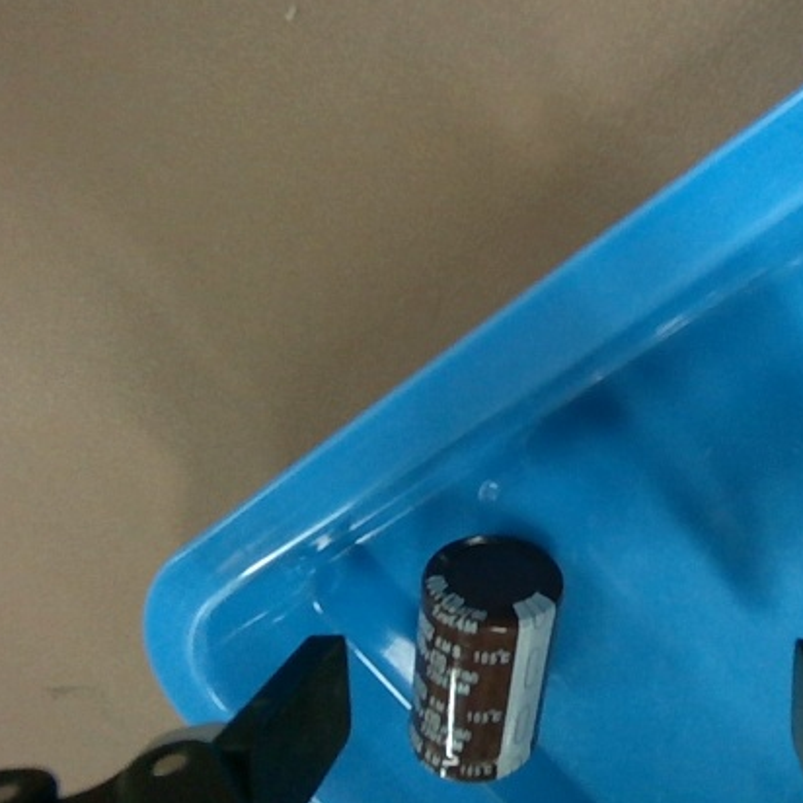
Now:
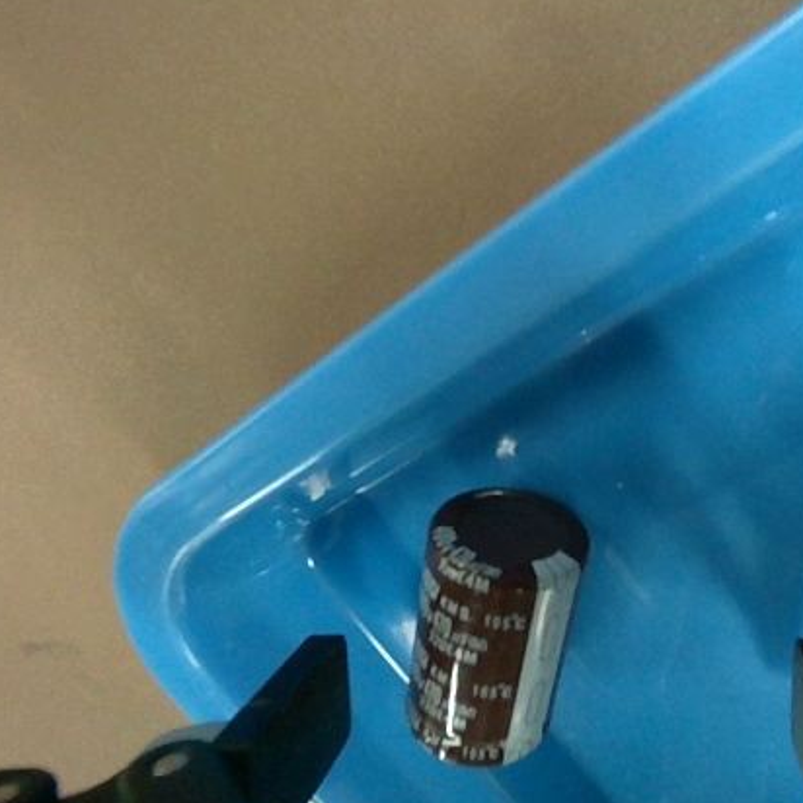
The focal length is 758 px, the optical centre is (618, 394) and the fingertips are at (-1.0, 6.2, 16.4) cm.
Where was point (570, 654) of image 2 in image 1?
[552, 677]
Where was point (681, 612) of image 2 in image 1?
[651, 635]
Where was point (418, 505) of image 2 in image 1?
[412, 554]
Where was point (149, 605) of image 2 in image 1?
[175, 656]
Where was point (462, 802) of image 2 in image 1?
out of view
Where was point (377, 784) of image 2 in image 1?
[382, 797]
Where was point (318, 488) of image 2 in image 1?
[323, 541]
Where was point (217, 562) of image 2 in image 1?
[236, 614]
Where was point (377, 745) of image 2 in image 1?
[381, 763]
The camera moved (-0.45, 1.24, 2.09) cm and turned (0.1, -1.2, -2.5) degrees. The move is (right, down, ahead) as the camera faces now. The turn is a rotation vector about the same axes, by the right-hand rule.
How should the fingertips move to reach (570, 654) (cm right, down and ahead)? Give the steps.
In image 1: (552, 677)
Lens distortion: small
Corrected for the turn = (552, 677) rotated by (-0.1, 1.2, 2.5) degrees = (556, 675)
Disparity in y = 675 - 654 = 21 px
Pixels from centre = 675 - 394 = 281 px
Depth = (focal length * move down - pixels from centre * move ahead) / disparity = (758 * 1.24 - 281 * 2.09) / 21 = (939.92 - 587.29) / 21 = 352.63 / 21 = 16.8 cm
Right of the camera = (x - centre x) * depth / focal length = (570 - 618) * 16.8 / 758 = -1.1 cm
Down from the camera = (y - centre y) * depth / focal length = (654 - 394) * 16.8 / 758 = 5.8 cm
From the fingertips = (right, down, depth) - fingertips = (-1.1, 5.8, 16.8) - (-1.0, 6.2, 16.4) = (-0.1, -0.4, 0.4) cm
Is that point where the fingertips would close? yes
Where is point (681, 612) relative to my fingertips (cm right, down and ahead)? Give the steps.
In image 1: (651, 635)
Lens distortion: small
Corrected for the turn = (651, 635) rotated by (-0.1, 1.2, 2.5) degrees = (656, 638)
Disparity in y = 638 - 612 = 26 px
Pixels from centre = 638 - 394 = 244 px
Depth = (focal length * move down - pixels from centre * move ahead) / disparity = (758 * 1.24 - 244 * 2.09) / 26 = (939.92 - 509.96) / 26 = 429.96 / 26 = 16.5 cm
Right of the camera = (x - centre x) * depth / focal length = (681 - 618) * 16.5 / 758 = 1.4 cm
Down from the camera = (y - centre y) * depth / focal length = (612 - 394) * 16.5 / 758 = 4.7 cm
From the fingertips = (right, down, depth) - fingertips = (1.4, 4.7, 16.5) - (-1.0, 6.2, 16.4) = (2.4, -1.5, 0.1) cm
Is that point where the fingertips would close? maybe
